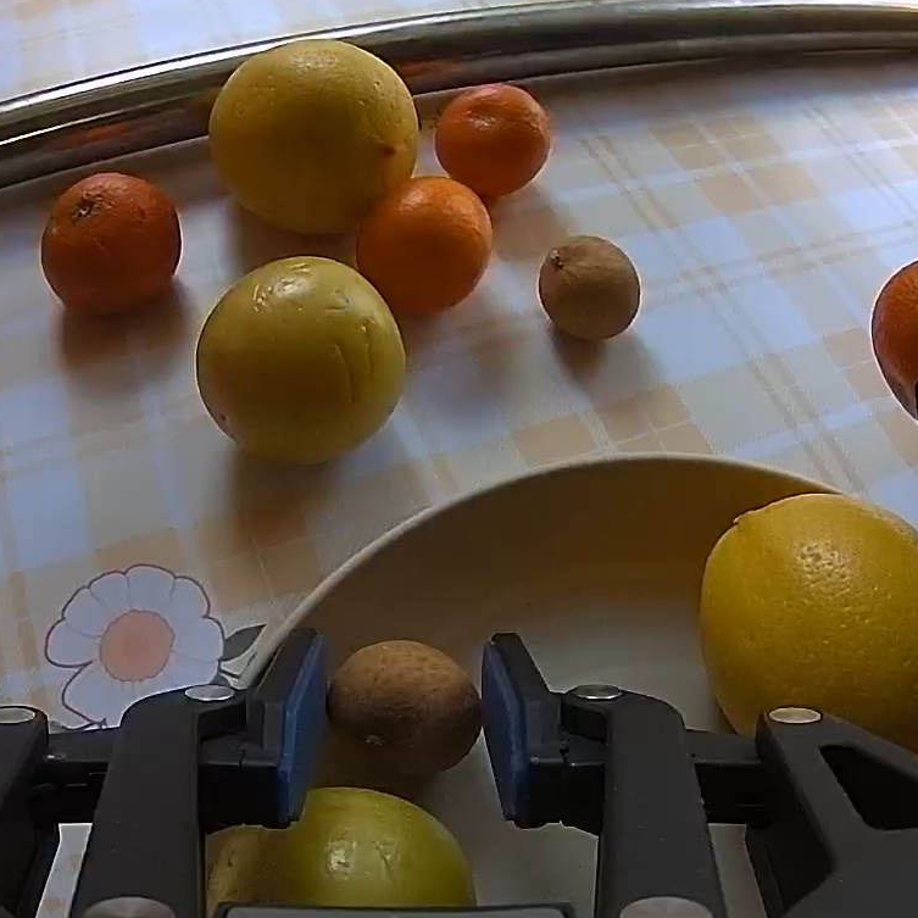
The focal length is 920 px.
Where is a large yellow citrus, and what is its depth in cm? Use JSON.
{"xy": [313, 134], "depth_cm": 22.9}
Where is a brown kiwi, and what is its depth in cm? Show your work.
Position in the image: (402, 705)
Edge pixels: (364, 648), (449, 768)
Size in the image = √((449 − 364)² + (768 − 648)²) = 147 px
Actual size ≈ 2.7 cm
Depth = focal length × actual size ÷ size in the image = 920 × 2.7 ÷ 147 = 16.9 cm
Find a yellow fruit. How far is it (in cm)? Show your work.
Position in the image: (299, 360)
Edge pixels: (219, 427), (381, 297)
Size in the image = √((381 − 219)² + (427 − 297)²) = 208 px
Actual size ≈ 4.6 cm
Depth = focal length × actual size ÷ size in the image = 920 × 4.6 ÷ 208 = 20.3 cm
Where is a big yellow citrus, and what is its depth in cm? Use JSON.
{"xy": [841, 622], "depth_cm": 14.7}
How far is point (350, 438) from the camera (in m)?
0.205
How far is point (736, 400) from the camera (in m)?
0.241
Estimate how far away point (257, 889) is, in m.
0.123
